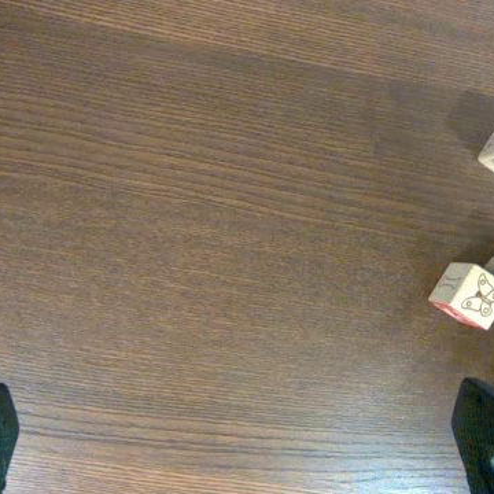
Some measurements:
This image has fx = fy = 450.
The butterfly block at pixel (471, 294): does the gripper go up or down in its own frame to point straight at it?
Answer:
Down
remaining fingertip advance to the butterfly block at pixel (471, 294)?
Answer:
16.1 centimeters
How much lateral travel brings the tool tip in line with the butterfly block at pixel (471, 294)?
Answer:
Right 14.3 centimeters
